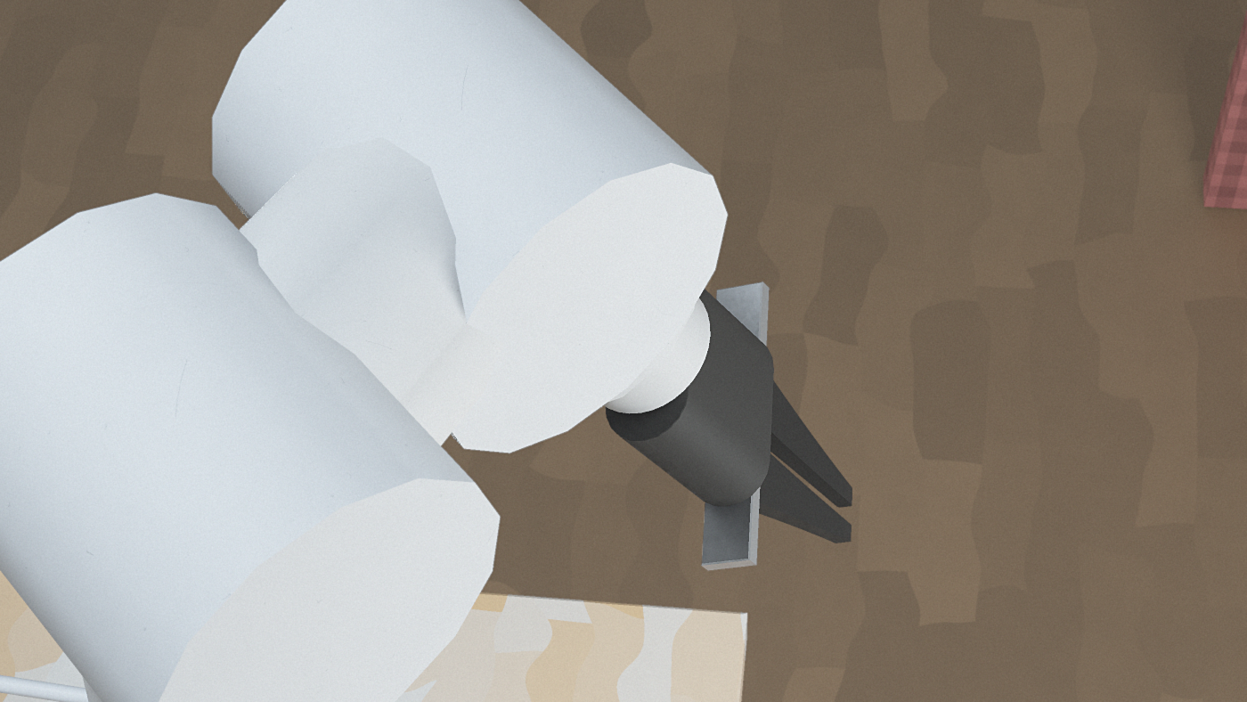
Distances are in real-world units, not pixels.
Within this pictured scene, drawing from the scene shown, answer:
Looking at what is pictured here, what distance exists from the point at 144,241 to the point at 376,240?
6.0cm

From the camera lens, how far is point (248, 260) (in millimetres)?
588

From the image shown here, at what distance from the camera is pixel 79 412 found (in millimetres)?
545

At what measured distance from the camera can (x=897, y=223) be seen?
2311mm

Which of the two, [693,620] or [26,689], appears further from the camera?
[693,620]

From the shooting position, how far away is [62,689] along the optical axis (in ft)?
3.576

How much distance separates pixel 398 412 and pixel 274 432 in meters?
0.039

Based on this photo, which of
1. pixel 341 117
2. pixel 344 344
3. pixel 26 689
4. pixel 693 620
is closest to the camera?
pixel 344 344

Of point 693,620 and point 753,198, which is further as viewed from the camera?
point 753,198

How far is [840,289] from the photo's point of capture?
2270mm

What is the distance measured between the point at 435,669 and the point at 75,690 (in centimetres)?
19.1

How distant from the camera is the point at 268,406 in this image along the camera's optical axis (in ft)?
1.777

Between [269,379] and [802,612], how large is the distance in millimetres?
1565

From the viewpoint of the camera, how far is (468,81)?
0.631m

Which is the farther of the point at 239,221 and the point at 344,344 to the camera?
the point at 239,221

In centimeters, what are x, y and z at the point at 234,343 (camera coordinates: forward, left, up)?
(55.4, 9.0, 0.2)

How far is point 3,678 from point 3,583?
5.95 inches

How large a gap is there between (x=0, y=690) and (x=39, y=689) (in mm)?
19

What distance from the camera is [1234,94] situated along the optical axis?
7.104 ft

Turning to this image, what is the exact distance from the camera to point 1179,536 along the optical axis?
210.7cm

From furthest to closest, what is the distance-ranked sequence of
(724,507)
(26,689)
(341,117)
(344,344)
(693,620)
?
(693,620) > (26,689) > (724,507) > (341,117) > (344,344)

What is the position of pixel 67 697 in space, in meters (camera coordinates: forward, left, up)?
(1.089, 0.253, -0.158)

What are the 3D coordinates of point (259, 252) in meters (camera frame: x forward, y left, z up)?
(0.596, 0.091, 0.025)
